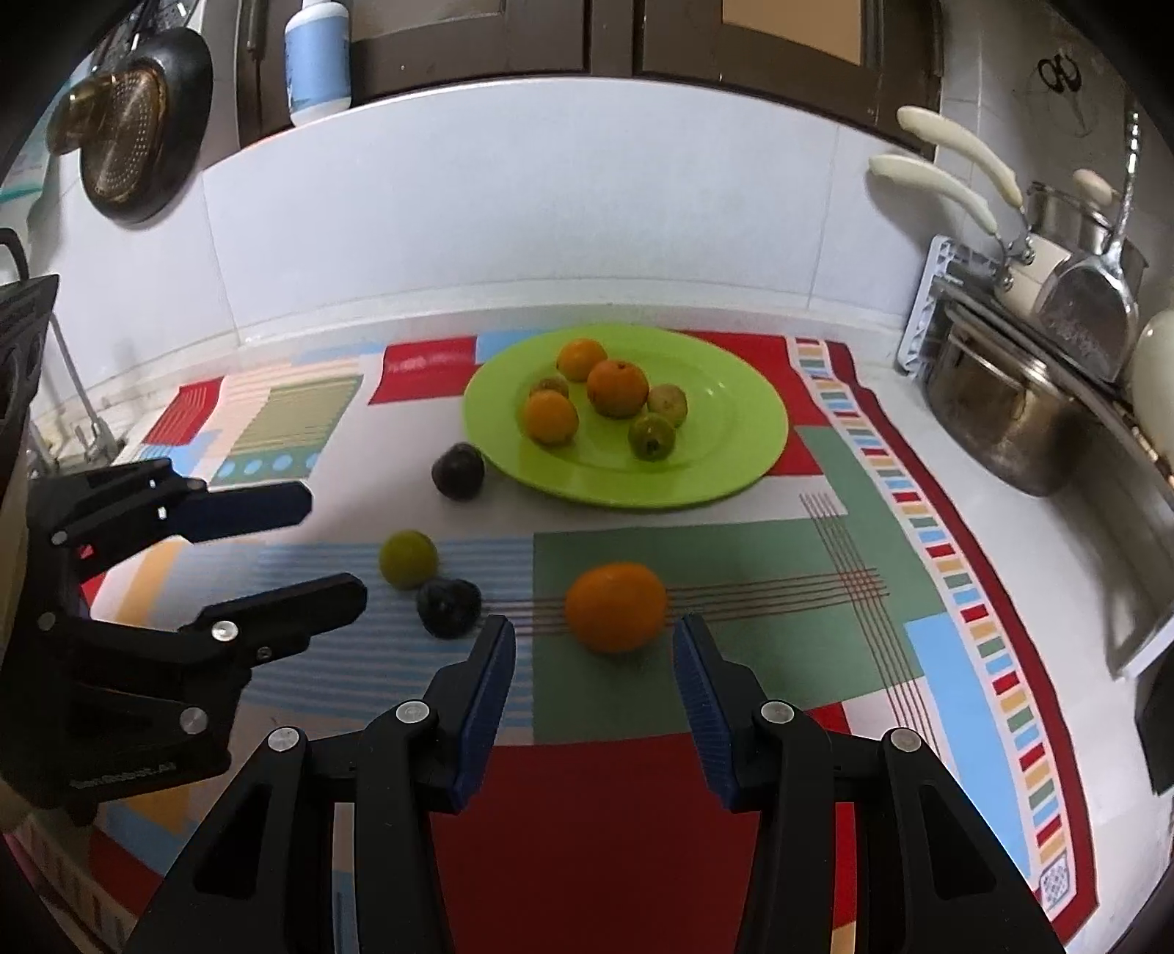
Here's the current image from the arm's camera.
1. Is the width of the small green fruit near column 650, row 435 above 0.01 m?
yes
2. Hey, how wide's the brown fruit near column 617, row 385? Report lengths in m.
0.04
3. Tell me the distance between the green plate near column 731, row 439 and the small green fruit near column 650, row 435. Report lengths in m.
0.06
